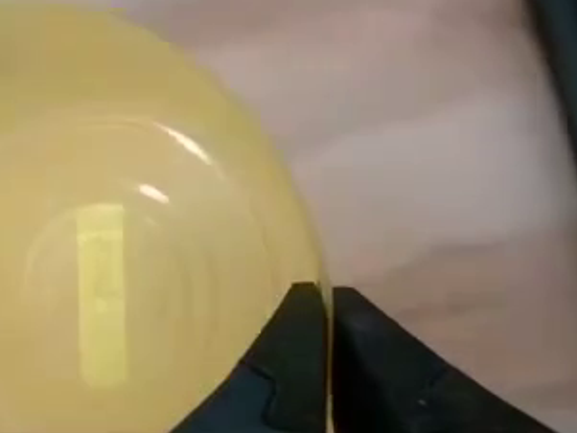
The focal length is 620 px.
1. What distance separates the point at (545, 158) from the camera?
about 19.2cm
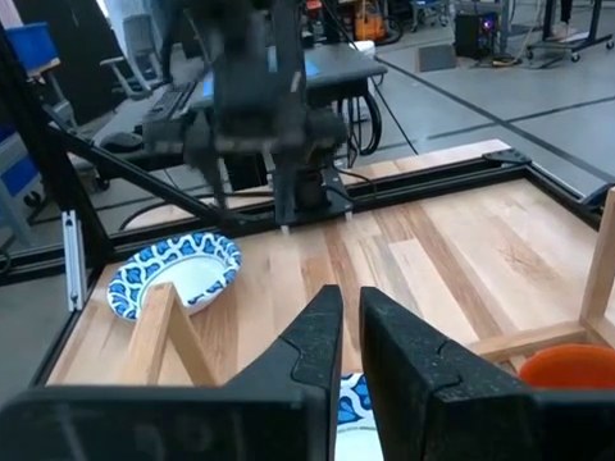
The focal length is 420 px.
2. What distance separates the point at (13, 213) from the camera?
about 213.9cm
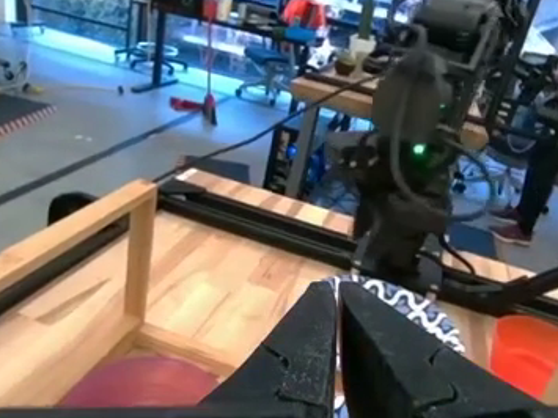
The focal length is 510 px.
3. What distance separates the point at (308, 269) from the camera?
about 71.8cm
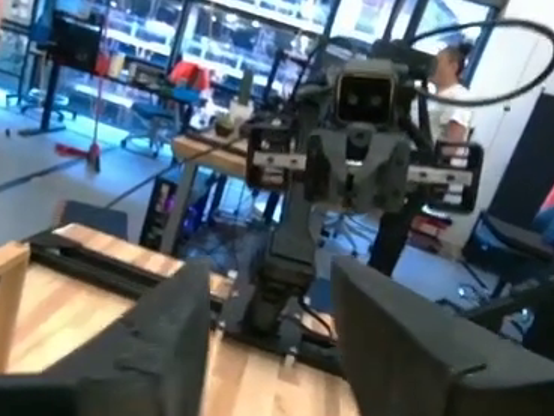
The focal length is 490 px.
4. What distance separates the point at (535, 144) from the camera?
about 508.8cm
